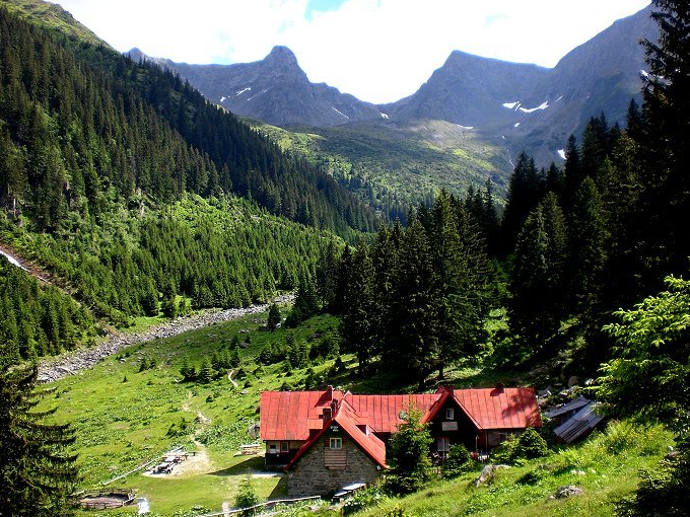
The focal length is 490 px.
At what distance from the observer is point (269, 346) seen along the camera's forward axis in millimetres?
78784

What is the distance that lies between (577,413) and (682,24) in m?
20.5

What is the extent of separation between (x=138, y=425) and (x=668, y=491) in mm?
54742

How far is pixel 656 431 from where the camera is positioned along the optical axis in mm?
16833

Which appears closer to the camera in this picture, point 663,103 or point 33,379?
point 663,103

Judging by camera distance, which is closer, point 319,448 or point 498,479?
point 498,479

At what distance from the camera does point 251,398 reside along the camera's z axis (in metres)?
57.1

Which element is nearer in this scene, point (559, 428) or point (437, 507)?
point (437, 507)

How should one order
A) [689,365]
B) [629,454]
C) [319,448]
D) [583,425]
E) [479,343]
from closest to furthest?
[689,365] → [629,454] → [583,425] → [319,448] → [479,343]

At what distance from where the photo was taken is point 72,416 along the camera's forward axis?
59.8 meters

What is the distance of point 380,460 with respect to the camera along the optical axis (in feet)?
106

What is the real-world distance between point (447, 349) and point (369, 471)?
1819cm

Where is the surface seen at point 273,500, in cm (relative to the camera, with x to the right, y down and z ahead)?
(-448, 1519, 3087)

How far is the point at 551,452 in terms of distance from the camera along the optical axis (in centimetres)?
2345

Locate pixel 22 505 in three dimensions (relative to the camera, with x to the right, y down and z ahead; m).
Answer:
(-15.22, 11.67, 23.34)

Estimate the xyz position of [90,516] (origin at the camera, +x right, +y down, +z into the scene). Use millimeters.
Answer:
(-16182, 16445, 31414)

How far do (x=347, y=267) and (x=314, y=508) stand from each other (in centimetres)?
4411

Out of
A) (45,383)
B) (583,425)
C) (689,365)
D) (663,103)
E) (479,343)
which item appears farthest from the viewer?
(45,383)

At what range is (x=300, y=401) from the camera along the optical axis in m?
40.2

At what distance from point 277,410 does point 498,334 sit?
90.2ft

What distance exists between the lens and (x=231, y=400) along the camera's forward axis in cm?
5819

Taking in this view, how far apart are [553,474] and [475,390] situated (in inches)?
774

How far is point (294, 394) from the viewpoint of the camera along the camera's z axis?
40.6 metres
